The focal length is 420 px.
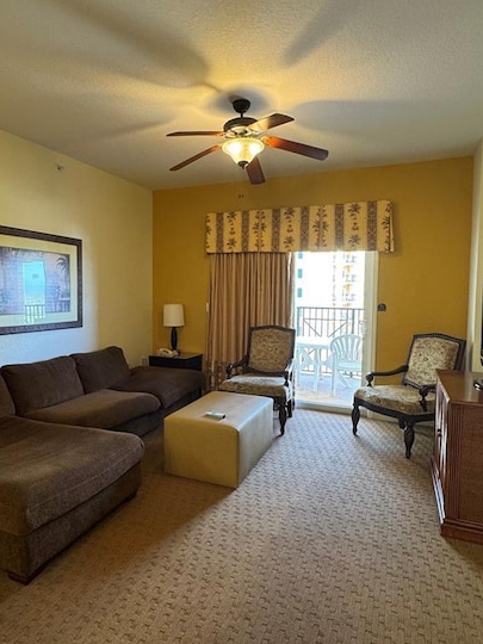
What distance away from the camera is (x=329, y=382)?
579 centimetres

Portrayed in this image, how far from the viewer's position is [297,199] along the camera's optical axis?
4948 mm

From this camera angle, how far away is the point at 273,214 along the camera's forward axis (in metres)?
4.99

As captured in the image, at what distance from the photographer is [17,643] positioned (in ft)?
5.42

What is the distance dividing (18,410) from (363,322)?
3.61m

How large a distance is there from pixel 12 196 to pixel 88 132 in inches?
34.8

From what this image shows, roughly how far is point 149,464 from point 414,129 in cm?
352

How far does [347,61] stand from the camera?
248 cm

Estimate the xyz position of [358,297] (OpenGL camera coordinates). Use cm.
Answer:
(135, 29, -503)

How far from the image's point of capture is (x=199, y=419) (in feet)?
10.3

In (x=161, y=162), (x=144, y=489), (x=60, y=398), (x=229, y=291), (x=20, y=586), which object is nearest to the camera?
(x=20, y=586)

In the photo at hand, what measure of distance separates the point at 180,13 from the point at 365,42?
3.27 ft

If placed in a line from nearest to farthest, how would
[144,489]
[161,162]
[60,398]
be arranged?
[144,489]
[60,398]
[161,162]

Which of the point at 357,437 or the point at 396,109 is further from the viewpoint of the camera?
the point at 357,437

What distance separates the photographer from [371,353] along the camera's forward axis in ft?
15.7

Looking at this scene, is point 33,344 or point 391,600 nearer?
point 391,600

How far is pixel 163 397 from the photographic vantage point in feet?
13.7

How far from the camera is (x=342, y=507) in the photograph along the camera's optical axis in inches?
111

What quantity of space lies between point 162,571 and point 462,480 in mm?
1730

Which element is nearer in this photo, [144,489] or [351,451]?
[144,489]

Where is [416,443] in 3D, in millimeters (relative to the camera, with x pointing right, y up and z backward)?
(1598, -1112, -4015)

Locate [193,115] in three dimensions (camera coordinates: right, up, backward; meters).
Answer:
(-0.38, 1.59, -3.19)

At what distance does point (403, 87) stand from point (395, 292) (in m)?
2.27
